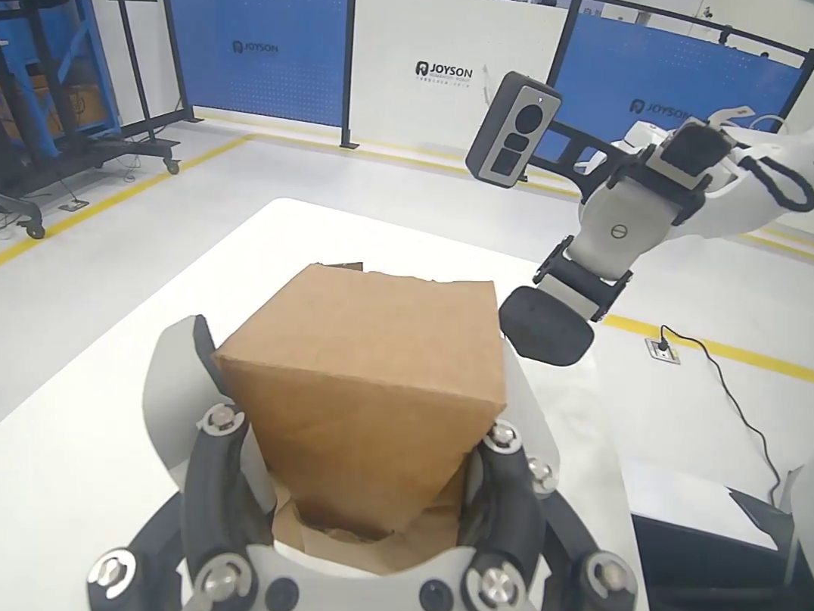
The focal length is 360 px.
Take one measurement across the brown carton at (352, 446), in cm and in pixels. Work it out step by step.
True size ≈ 9.8 cm
Edge pixels: (343, 543), (370, 272)
Apparent size = √((370 - 343)² + (543 - 272)²) = 272 px
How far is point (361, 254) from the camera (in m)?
0.62
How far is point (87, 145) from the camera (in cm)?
212.1
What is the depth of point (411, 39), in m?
2.44
